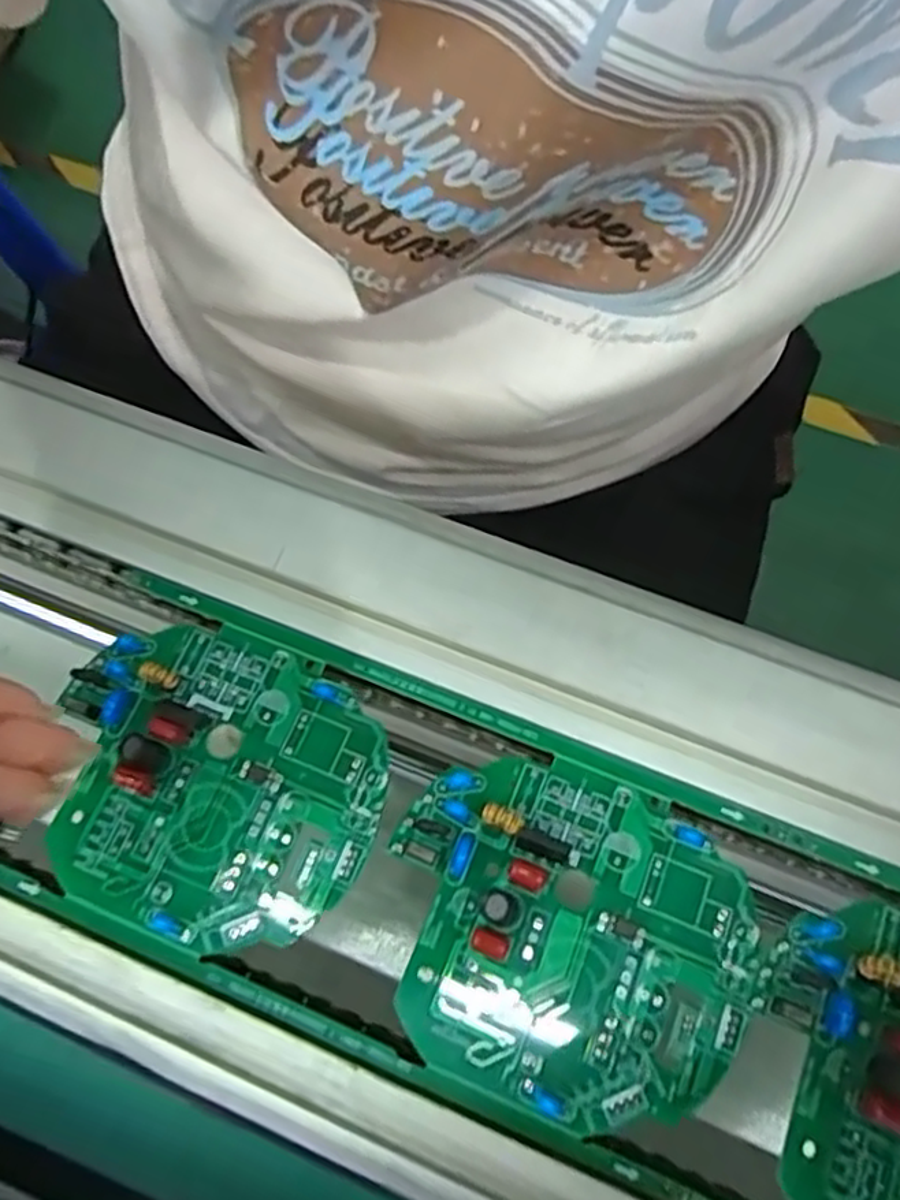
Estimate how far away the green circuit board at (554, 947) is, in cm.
21.7
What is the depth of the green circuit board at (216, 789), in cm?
23.3
